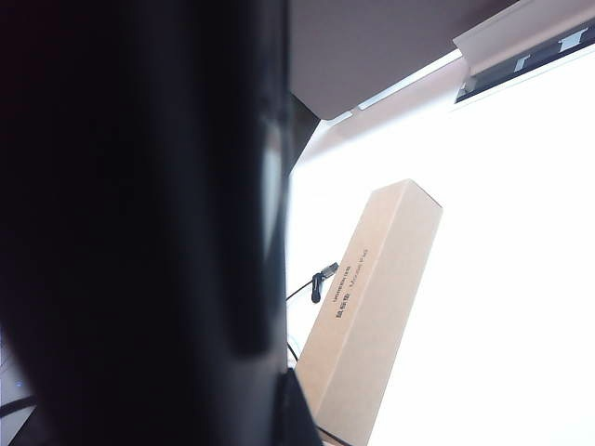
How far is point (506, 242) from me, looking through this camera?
424 mm
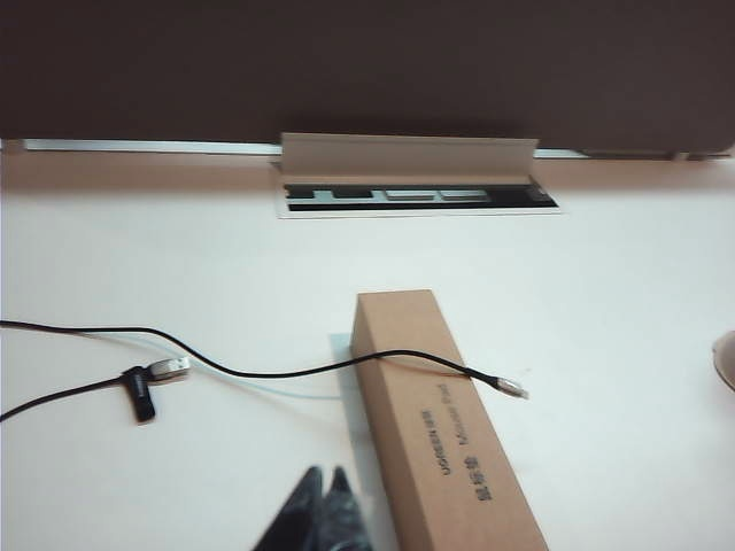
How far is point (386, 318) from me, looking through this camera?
411 mm
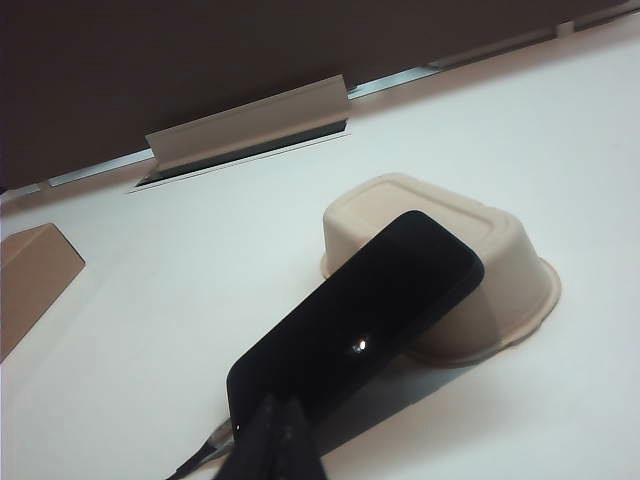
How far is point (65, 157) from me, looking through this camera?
903 mm
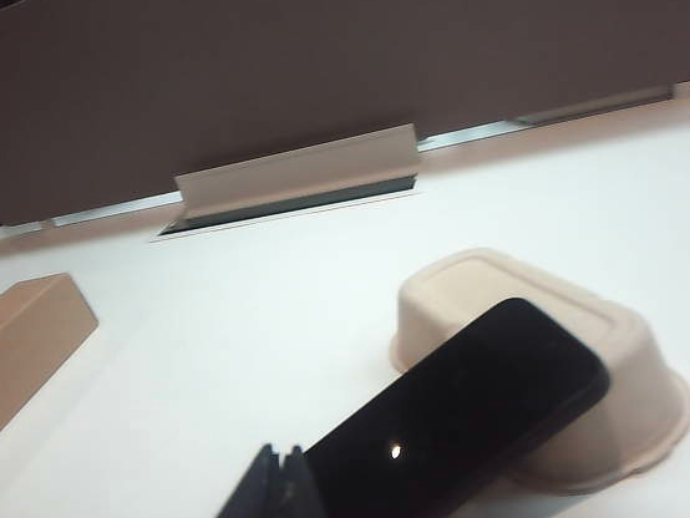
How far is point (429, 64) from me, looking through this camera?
712 mm
